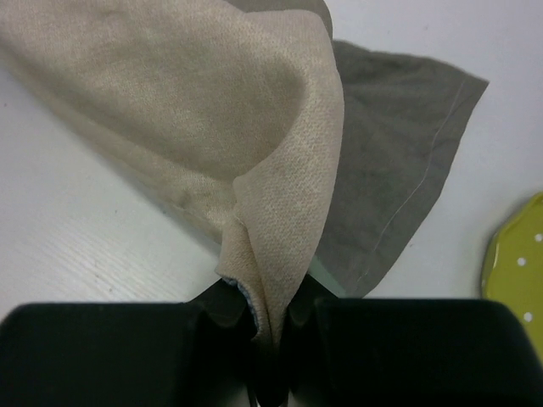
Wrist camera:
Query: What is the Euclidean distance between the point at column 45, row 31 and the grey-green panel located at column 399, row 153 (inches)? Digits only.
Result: 11.5
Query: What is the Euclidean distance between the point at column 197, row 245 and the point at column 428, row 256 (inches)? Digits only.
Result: 7.9
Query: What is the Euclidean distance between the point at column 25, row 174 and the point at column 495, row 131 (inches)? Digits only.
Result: 16.4
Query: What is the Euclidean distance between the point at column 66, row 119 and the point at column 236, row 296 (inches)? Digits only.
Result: 10.1
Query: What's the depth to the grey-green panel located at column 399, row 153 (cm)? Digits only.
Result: 29.8
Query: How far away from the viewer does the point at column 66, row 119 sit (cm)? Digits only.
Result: 26.9
